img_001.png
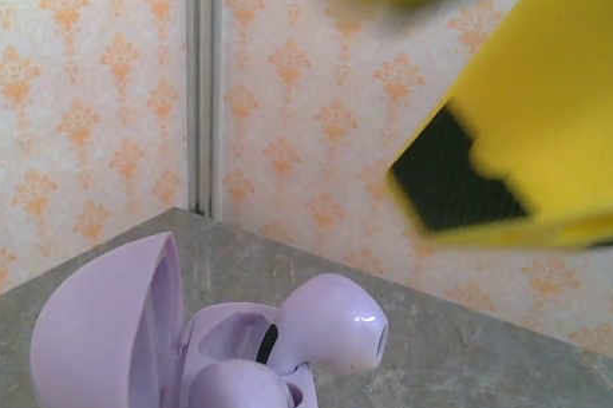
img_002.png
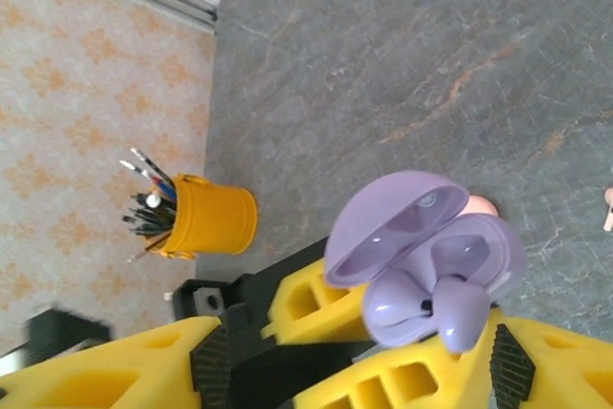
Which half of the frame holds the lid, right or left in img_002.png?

Right

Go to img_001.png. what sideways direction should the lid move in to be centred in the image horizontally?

Right

